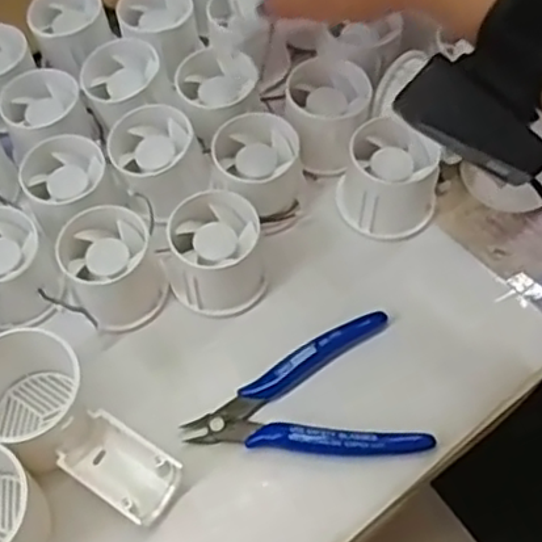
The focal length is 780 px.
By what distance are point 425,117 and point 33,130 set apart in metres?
0.241

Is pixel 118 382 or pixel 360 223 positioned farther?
pixel 360 223

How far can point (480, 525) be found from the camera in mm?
1034

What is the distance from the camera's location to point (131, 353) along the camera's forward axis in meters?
0.435

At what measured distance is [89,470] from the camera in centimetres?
39.3

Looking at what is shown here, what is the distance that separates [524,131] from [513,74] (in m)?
0.026

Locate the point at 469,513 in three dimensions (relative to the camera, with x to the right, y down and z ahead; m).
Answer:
(0.256, 0.315, 1.038)

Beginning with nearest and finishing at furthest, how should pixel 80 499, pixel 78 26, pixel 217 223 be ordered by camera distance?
pixel 80 499, pixel 217 223, pixel 78 26

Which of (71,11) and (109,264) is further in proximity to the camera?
(71,11)

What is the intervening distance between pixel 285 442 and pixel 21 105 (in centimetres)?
26.6

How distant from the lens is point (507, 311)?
0.447m

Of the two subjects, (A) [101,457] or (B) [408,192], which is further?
(B) [408,192]

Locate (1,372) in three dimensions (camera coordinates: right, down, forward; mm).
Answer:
(-147, 55, 417)

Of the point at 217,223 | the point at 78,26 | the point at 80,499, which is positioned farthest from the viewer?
the point at 78,26

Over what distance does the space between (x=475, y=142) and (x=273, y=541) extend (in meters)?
0.214

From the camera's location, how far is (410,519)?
0.529 metres

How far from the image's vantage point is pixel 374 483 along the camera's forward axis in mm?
395

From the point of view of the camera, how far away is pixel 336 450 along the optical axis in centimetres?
39.8

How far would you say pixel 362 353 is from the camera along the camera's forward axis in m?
0.425

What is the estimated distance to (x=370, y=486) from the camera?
0.395m

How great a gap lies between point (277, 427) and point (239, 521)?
0.165 feet

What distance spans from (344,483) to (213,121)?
22.5 centimetres

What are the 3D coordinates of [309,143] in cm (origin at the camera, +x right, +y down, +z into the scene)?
(2.3, -7.8, 47.8)
